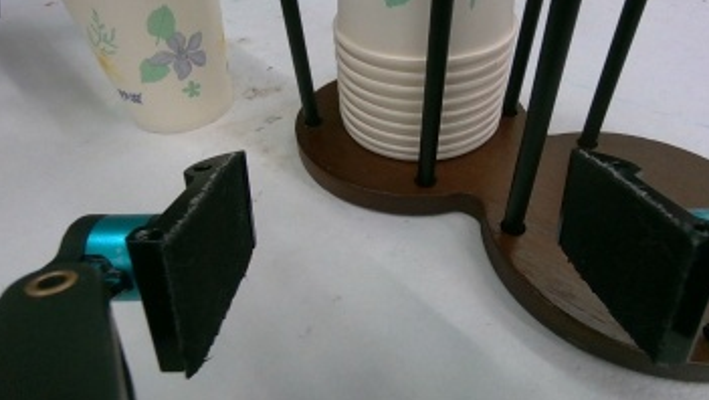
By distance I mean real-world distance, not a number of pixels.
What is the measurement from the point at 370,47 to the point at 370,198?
0.183 feet

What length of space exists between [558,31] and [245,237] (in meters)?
0.088

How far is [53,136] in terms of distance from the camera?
227mm

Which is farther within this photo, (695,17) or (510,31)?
(695,17)

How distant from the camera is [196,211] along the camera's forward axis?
0.252 ft

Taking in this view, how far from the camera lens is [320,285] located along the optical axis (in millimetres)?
151

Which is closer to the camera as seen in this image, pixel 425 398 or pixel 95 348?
pixel 95 348

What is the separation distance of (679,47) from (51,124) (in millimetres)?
372

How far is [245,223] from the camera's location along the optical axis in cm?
10.3

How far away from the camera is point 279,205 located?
18.1 centimetres

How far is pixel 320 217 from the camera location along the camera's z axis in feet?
0.573

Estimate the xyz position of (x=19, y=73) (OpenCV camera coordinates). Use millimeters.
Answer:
(-209, -79, 280)

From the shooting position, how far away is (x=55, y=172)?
205mm

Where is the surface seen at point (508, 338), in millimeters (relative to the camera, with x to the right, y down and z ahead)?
(47, 42, 132)

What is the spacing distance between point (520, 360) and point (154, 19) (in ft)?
0.611

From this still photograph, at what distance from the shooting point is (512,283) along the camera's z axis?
14.1cm

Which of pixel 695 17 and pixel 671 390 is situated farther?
pixel 695 17

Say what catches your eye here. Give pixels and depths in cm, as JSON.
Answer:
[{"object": "lone cup", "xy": [146, 41], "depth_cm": 18.7}]
